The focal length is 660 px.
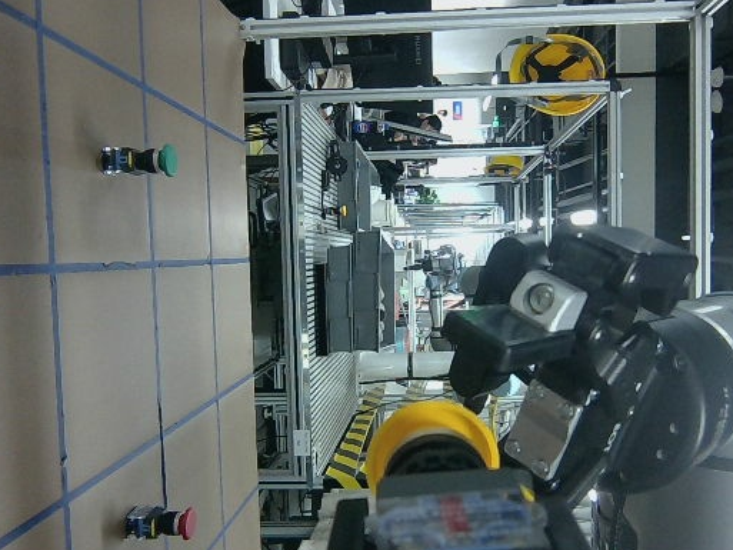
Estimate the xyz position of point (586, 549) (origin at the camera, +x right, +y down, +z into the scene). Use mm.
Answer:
(43, 54, 126)

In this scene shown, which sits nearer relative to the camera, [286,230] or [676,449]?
[676,449]

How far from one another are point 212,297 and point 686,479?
36.54 inches

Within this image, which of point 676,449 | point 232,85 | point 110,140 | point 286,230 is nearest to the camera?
point 676,449

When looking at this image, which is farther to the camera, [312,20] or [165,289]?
[312,20]

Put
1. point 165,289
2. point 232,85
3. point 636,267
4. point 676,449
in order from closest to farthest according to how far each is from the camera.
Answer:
point 636,267, point 676,449, point 165,289, point 232,85

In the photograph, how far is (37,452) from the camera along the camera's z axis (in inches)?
25.75

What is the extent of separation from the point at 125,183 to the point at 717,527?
75.3 cm

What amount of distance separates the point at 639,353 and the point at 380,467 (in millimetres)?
115

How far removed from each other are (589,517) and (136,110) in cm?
74.5

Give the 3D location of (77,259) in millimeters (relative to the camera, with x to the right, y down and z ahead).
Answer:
(-313, -17, 738)

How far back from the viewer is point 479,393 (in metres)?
0.200

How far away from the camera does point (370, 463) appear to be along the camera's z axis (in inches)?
7.47

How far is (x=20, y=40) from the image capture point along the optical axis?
0.651 m

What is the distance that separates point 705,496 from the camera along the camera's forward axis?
1.143 ft

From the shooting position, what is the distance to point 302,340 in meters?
1.928

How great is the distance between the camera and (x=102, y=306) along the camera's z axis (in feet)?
2.581

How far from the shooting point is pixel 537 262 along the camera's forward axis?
309 mm

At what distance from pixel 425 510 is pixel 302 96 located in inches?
76.76

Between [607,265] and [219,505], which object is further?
[219,505]

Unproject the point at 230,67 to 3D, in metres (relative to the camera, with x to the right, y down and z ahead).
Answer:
(-0.262, -0.400, 1.311)

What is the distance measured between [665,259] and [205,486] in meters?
1.013

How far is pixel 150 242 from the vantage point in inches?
36.30
